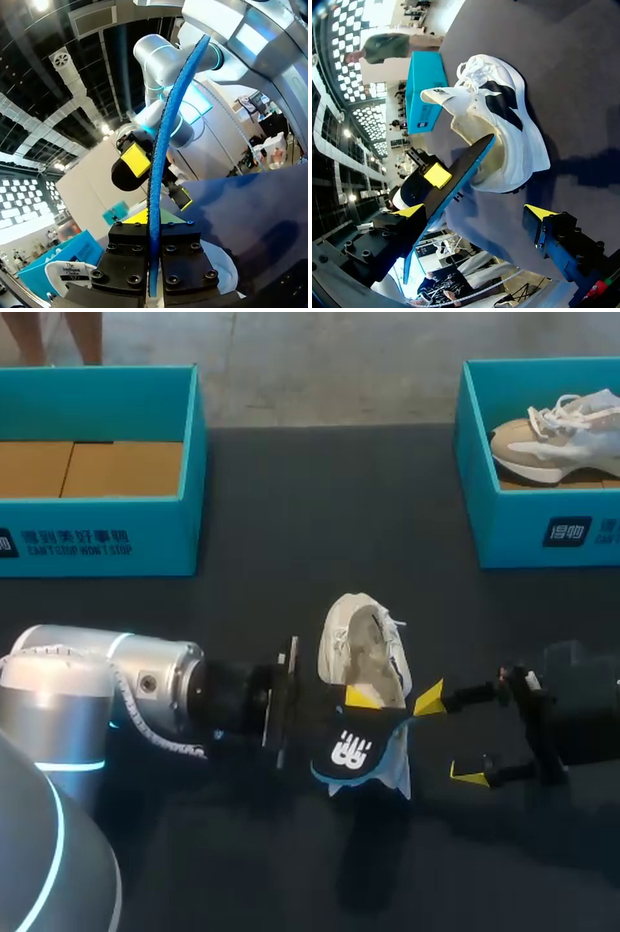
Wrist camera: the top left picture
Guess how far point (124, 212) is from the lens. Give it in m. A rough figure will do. Around 1.5 meters
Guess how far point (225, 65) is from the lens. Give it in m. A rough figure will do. Around 0.4 meters
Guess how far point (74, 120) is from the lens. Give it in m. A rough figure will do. Around 4.9 meters
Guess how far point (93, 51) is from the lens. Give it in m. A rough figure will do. Around 3.0 meters
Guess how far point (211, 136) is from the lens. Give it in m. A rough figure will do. Around 2.3 meters
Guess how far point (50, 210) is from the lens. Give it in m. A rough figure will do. Around 4.6 meters
